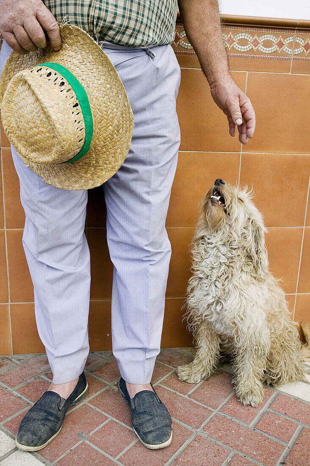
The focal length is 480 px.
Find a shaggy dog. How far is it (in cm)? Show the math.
Position in the image: (239, 298)
Opposite edges: (218, 179), (255, 405)
Size in the image = sqrt((255 - 218)**2 + (405 - 179)**2) = 229 px
Actual size ~ 62.9 cm
Distance from the camera = focal length * actual size / size in the image = 480 * 62.9 / 229 = 131.8 cm
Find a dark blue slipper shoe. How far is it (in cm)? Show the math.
Position in the image: (47, 417)
Opposite edges: (18, 447), (84, 376)
Size in the image = sqrt((84 - 18)**2 + (447 - 376)**2) = 97 px
Actual size ~ 23.4 cm
Distance from the camera = focal length * actual size / size in the image = 480 * 23.4 / 97 = 115.8 cm
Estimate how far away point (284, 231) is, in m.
1.543
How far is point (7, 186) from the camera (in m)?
1.390
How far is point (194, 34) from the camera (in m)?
1.261
